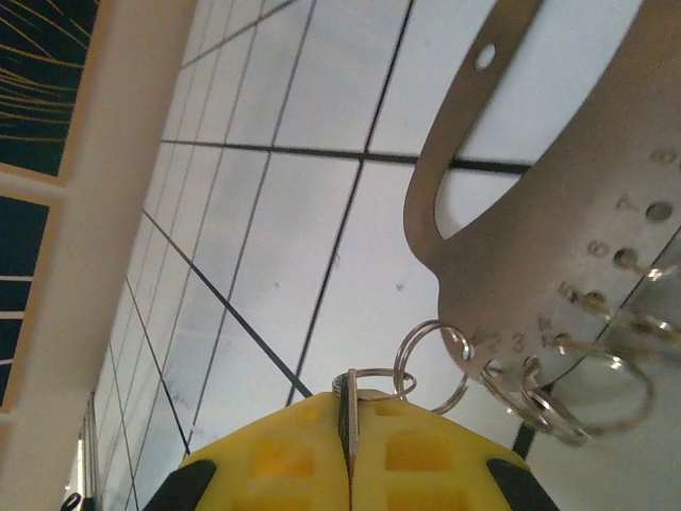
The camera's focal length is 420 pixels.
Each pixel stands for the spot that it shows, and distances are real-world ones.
[request] Can you measure pixel x=426, y=39 to pixel x=195, y=17? Write numbers in words.
[reply] Fifty-three centimetres
[request] Can you measure pixel x=140, y=220 to pixel x=472, y=152? Write numbers in words.
[reply] Fifty-six centimetres
[request] Can you measure pixel x=106, y=205 to pixel x=209, y=185? Write numbers in words.
[reply] Thirty-five centimetres
[request] Under 30 centimetres from the camera, pixel x=195, y=17?
[reply] No
[request] Which one is deeper in the image, pixel x=209, y=185 or pixel x=106, y=205?
[reply] Pixel x=106, y=205
